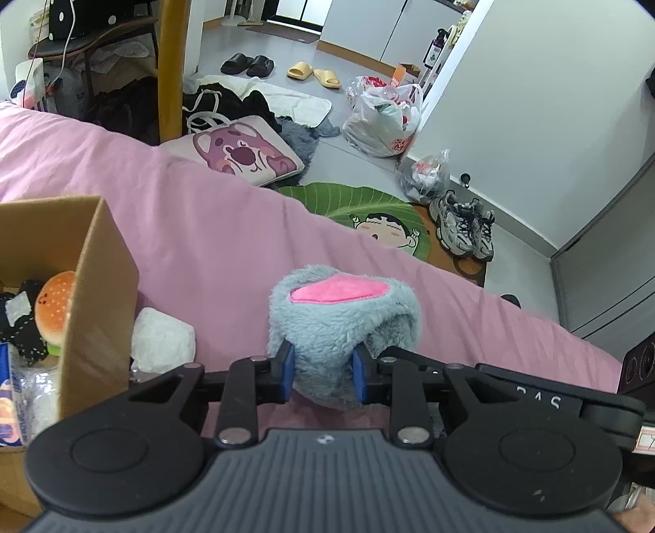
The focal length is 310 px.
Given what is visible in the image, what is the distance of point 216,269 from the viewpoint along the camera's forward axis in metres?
0.21

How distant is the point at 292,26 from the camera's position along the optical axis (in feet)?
6.57

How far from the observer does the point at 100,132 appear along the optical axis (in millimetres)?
246

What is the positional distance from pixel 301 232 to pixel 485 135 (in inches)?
40.46

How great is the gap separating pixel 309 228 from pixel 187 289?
110 mm

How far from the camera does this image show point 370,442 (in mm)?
59

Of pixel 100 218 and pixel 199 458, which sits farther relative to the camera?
pixel 100 218

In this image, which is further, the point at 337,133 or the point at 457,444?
the point at 337,133

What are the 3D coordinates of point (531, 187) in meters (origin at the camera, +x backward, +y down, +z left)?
(-1.001, -0.352, -0.847)

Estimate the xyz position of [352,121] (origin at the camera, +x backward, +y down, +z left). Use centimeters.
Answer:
(-108.6, -59.5, -10.9)

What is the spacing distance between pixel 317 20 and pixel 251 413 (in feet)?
9.51

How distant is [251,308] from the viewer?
208 millimetres

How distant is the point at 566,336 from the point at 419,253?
65.7cm

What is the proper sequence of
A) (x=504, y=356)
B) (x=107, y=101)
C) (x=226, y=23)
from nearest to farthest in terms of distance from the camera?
(x=504, y=356), (x=107, y=101), (x=226, y=23)

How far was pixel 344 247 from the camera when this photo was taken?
0.25 meters

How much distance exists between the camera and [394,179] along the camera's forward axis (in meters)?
1.10

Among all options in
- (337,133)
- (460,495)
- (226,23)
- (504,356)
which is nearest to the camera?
(460,495)

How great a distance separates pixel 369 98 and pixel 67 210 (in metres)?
1.11

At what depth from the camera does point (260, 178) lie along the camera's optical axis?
808 mm

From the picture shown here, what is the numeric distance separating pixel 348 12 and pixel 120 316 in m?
2.28

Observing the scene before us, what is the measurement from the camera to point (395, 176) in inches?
43.71

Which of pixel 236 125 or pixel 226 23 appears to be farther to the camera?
pixel 226 23

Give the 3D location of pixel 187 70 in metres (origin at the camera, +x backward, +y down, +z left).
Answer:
(-1.123, -0.982, 0.663)
